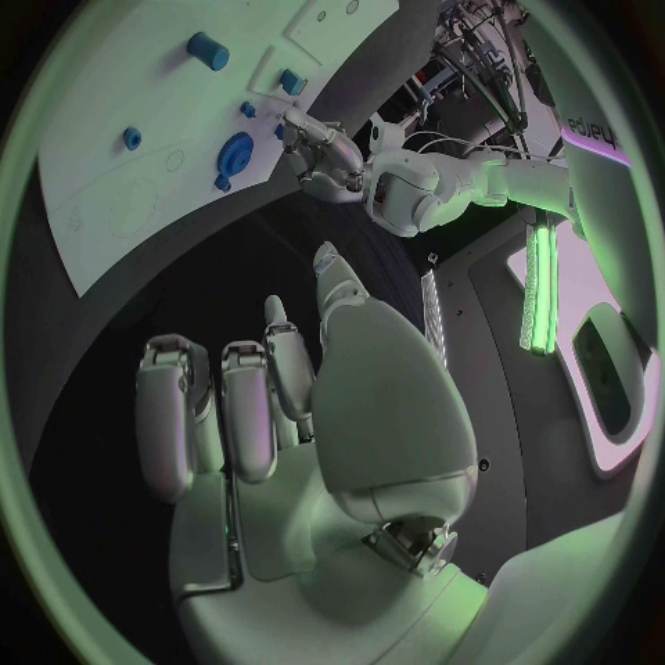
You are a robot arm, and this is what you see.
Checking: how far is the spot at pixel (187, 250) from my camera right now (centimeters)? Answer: The spot at pixel (187, 250) sits about 29.1 cm away.
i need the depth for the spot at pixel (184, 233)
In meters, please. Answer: It's 0.250 m away.
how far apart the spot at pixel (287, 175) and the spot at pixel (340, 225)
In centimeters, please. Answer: ~97.3 cm
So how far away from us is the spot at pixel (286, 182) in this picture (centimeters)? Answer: Its depth is about 47.1 cm.
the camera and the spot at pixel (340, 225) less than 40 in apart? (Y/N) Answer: N
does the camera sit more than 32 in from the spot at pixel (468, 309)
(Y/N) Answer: Y
